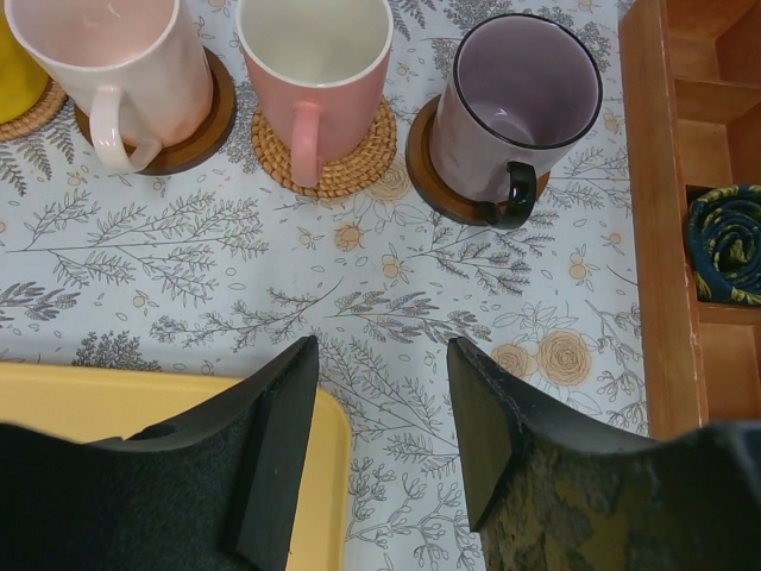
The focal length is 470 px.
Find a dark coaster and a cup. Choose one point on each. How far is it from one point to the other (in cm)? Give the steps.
Dark coaster: at (188, 154), depth ≈ 32.0 cm
Cup: at (315, 54), depth ≈ 29.8 cm
Offset across the image ≈ 10.8 cm
Depth offset = 32.0 − 29.8 = 2.2 cm
Distance = √(offset across the image² + depth offset²) = √(10.8² + 2.2²) = 11.0 cm
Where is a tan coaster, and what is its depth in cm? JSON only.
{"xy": [352, 173], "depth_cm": 33.4}
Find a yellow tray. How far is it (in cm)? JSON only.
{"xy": [75, 403], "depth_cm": 28.4}
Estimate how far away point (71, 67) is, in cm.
23.3
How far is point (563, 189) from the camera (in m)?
0.356
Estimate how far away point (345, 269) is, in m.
0.324
